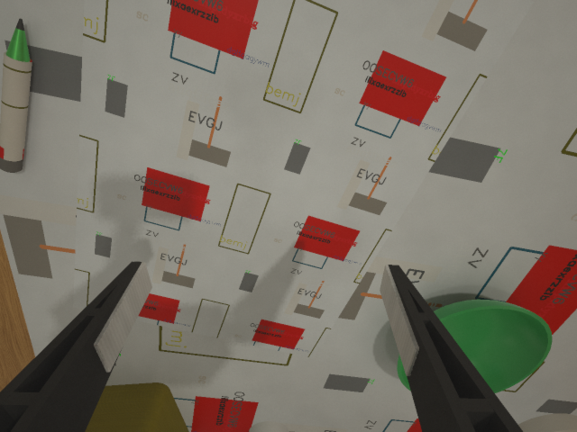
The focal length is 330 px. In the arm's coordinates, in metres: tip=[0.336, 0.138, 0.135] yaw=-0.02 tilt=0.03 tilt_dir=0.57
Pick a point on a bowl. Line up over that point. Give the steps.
Bowl: at (495, 340)
Where the gripper would land: (270, 185)
Error right in the image: about 0.195 m
Error up in the image: about -0.148 m
Image right, in the arm's axes = (cos(yaw), sin(yaw)) = (cos(-0.02), sin(-0.02)) = (1.000, -0.020)
Image up, in the arm's axes = (-sin(yaw), cos(yaw)) = (0.020, 1.000)
Move = error right * image right + error up * image up = 0.195 * (1.000, -0.020) + (-0.148) * (0.020, 1.000) = (0.192, -0.152) m
Goal = tip + move = (0.336, 0.138) + (0.192, -0.152) = (0.528, -0.014) m
Distance to move = sqrt(0.192^2 + (-0.152)^2) = 0.245 m
Lined up to begin with (within 0.02 m)? 0.245 >= 0.02, so no
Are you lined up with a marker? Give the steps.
Marker: at (14, 101)
Where the gripper would land: (270, 185)
Error right in the image: about -0.134 m
Error up in the image: about 0.055 m
Image right, in the arm's axes = (cos(yaw), sin(yaw)) = (cos(-0.02), sin(-0.02)) = (1.000, -0.020)
Image up, in the arm's axes = (-sin(yaw), cos(yaw)) = (0.020, 1.000)
Move = error right * image right + error up * image up = -0.134 * (1.000, -0.020) + 0.055 * (0.020, 1.000) = (-0.133, 0.058) m
Goal = tip + move = (0.336, 0.138) + (-0.133, 0.058) = (0.203, 0.196) m
Distance to move = sqrt((-0.133)^2 + 0.058^2) = 0.145 m
Lined up (within 0.02 m)? 0.145 >= 0.02, so no
